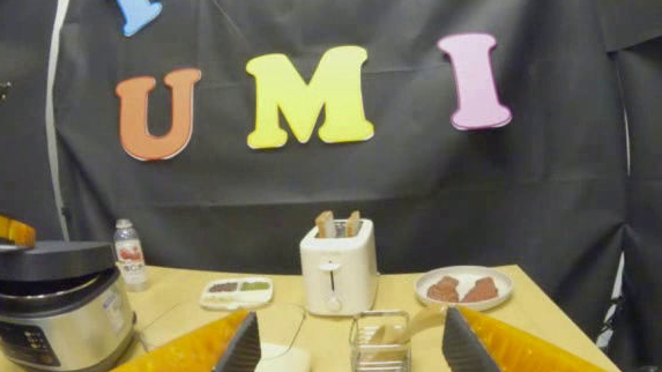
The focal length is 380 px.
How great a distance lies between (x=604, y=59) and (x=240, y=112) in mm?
1100

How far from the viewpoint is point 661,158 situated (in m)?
0.658

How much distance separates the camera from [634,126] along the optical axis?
2.486 feet

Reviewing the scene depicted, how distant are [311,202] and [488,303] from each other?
554 millimetres

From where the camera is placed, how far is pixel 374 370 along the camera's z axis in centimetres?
39.6

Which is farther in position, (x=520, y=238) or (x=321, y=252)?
(x=520, y=238)

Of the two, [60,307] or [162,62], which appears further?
[162,62]

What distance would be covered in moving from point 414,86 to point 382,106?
4.19 inches

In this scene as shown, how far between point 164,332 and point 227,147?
61.6 centimetres

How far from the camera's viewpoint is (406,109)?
941 mm

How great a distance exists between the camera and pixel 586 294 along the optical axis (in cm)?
89.6

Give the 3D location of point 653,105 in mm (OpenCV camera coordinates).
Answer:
(829, -224, 662)

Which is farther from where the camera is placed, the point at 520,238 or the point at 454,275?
the point at 520,238

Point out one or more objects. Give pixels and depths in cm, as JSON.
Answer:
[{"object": "chopstick holder", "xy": [379, 350], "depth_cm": 38.7}]

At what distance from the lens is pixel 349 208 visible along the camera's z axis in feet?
3.206

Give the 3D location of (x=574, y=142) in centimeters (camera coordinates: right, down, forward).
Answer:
(67.2, -12.9, 86.0)

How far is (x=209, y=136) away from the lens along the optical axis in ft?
3.348

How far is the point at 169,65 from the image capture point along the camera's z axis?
99.1 centimetres
